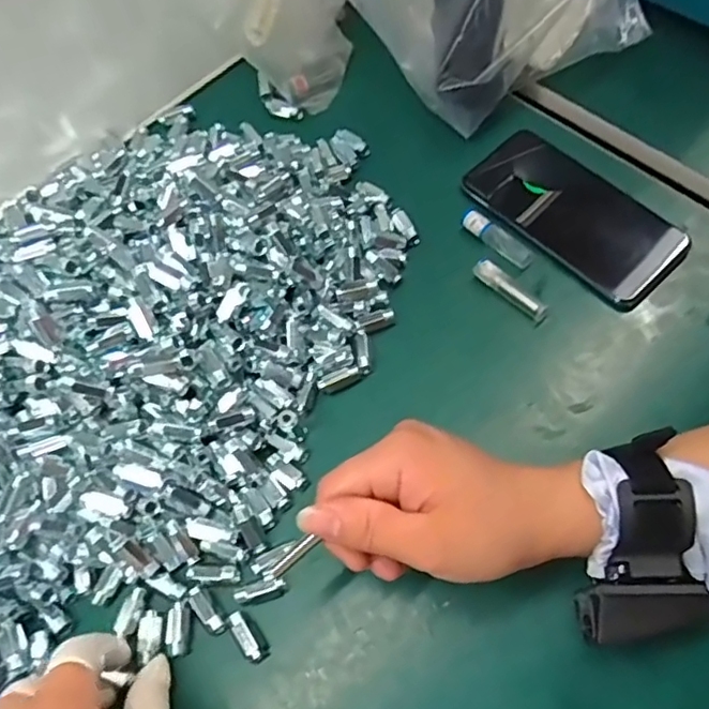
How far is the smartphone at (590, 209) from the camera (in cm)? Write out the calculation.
Edges: (494, 150), (664, 279)
Actual span parallel to the image plane ≈ 14.9 cm
Apparent span = √((664 - 494)² + (279 - 150)²) = 213 px
Focal length ≈ 630 px
Distance from the camera = focal length · actual span / apparent span = 630 · 14.9 / 213 = 44.1 cm
